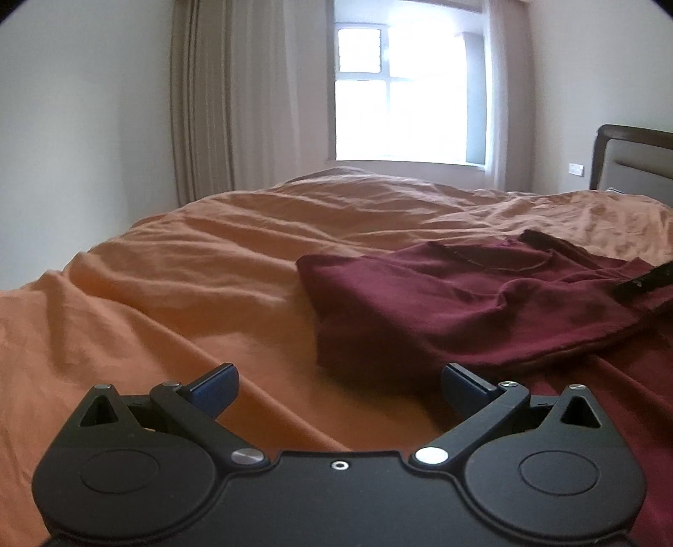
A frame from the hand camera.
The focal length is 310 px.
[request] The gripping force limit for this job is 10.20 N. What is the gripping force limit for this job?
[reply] The gripping force limit is 10.20 N.
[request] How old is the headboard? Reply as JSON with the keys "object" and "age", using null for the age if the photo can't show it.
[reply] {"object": "headboard", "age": null}
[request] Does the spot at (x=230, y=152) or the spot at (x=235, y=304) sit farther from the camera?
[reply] spot at (x=230, y=152)
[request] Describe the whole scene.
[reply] A bed with a rumpled orange cover fills much of a pale-walled room, and a dark red piece of fabric lies on it. Behind the bed are a bright window with curtains and part of a headboard. The two dark jaws of a gripper are open in the foreground.
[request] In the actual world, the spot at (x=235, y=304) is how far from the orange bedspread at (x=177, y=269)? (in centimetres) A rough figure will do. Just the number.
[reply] 9
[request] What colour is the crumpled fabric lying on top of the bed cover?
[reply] It is dark red, or maroon.
